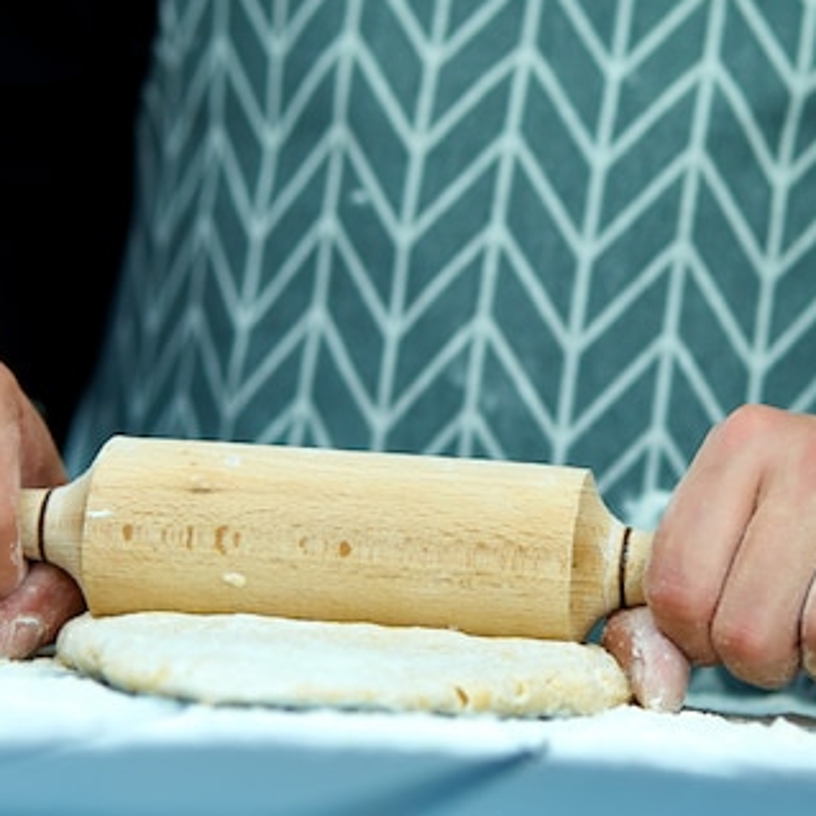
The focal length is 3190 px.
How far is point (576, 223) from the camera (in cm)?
126.4
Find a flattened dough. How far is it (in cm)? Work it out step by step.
Pixel: (344, 663)
Endpoints: (57, 648), (625, 684)
Span in pixels = √((625 - 57)² + (684 - 648)²) = 569 px
Actual span ≈ 16.2 cm
Depth = focal length · actual span / span in pixels = 3190 · 16.2 / 569 = 90.8 cm
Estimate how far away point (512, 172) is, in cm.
127.1
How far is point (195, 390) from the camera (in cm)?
132.0
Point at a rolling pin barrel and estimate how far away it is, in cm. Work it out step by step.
Pixel: (338, 535)
Endpoints: (21, 515), (645, 556)
Span in pixels = √((645 - 21)² + (556 - 515)²) = 625 px
Actual span ≈ 18.9 cm
Depth = focal length · actual span / span in pixels = 3190 · 18.9 / 625 = 96.5 cm
